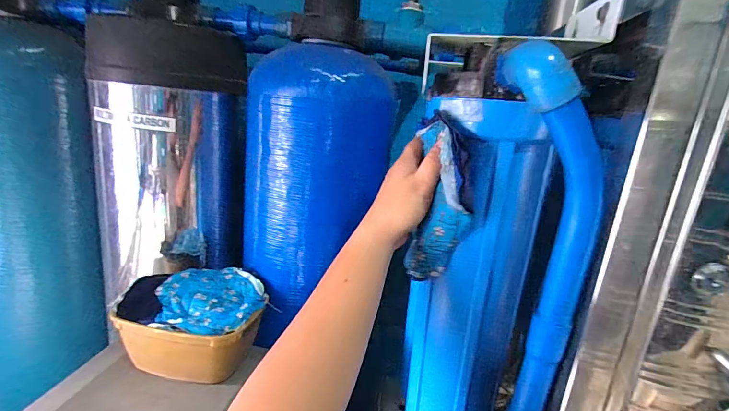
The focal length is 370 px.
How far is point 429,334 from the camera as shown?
411 mm

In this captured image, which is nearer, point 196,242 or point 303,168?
point 303,168

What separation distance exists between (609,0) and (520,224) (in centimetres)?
20.6

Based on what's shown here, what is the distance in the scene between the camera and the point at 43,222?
0.735 metres

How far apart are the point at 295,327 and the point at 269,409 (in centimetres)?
6.3

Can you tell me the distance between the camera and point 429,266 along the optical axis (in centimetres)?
37.5

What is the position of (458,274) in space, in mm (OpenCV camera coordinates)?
(96, 71, 375)

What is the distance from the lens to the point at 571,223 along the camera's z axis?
0.274m

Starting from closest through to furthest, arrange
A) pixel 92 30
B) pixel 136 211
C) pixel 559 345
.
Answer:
pixel 559 345 < pixel 92 30 < pixel 136 211

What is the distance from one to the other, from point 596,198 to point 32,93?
2.956 feet

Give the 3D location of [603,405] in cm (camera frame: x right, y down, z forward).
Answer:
(19.2, 16.1, 29.4)

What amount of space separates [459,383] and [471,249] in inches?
6.10

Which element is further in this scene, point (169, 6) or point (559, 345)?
point (169, 6)

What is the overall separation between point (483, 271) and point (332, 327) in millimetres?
159

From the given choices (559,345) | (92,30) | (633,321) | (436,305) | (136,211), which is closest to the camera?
(633,321)

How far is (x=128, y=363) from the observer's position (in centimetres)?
53.1

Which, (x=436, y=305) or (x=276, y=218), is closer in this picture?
(x=436, y=305)

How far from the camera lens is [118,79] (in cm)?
58.0

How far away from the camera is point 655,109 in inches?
9.44

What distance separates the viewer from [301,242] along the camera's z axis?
2.055 ft

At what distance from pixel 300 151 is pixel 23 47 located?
521 mm

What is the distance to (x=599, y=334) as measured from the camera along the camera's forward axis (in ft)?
0.931

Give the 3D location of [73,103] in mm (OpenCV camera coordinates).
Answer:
(-562, -197, 705)
